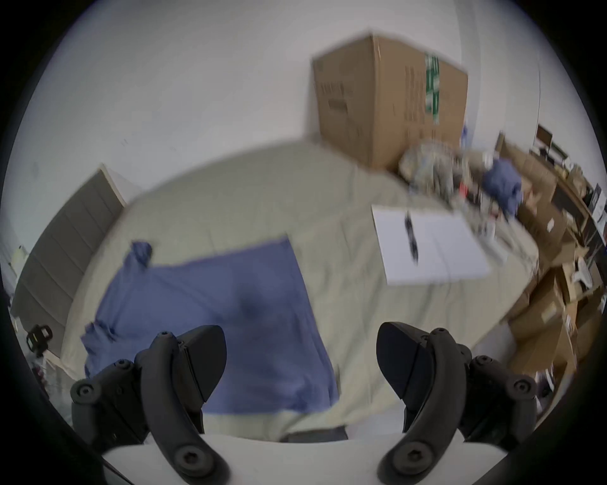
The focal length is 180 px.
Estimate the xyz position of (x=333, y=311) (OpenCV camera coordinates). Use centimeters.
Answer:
(5.1, 11.6, 28.6)

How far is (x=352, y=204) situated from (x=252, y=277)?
1.034 feet

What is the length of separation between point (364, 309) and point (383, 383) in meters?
0.13

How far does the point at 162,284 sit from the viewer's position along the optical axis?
343 millimetres

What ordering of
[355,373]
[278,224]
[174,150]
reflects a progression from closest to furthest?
[355,373] < [278,224] < [174,150]

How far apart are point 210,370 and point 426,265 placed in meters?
0.40

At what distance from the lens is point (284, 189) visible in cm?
55.0

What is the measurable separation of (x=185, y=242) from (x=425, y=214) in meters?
0.68

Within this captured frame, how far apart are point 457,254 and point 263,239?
46.7cm

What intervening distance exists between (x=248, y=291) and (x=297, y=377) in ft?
0.58

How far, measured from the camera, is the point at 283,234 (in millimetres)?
414

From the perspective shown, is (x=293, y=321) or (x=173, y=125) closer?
(x=293, y=321)

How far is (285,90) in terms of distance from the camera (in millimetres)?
771

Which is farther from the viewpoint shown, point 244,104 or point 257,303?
point 244,104

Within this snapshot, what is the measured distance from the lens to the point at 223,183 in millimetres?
639

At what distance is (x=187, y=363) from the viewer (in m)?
0.05

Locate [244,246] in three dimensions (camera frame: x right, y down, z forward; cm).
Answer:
(-13.6, 0.9, 39.9)

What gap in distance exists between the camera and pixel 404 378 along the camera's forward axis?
56mm

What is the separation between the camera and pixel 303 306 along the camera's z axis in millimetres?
296

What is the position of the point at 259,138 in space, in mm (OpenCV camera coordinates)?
(-264, -633, 947)

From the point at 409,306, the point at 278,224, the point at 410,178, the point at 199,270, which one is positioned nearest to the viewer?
the point at 409,306

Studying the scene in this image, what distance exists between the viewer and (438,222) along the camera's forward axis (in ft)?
1.31
